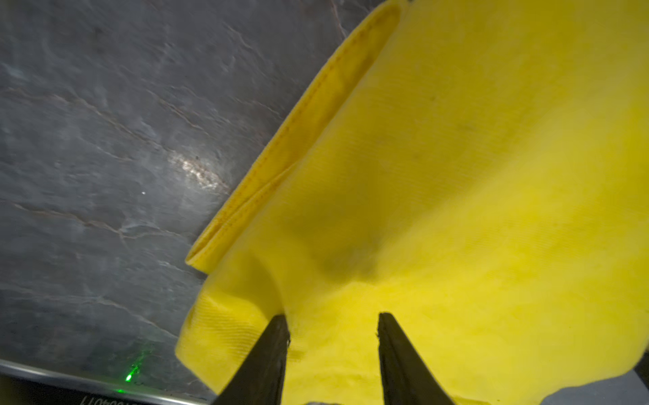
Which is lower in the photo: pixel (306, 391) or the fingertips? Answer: pixel (306, 391)
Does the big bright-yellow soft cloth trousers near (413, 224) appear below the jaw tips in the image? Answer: no
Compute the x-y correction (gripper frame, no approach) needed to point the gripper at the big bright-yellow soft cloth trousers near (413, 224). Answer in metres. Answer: 0.042m to the right, 0.029m up
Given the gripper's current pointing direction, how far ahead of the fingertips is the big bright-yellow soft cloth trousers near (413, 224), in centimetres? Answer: 3.1cm
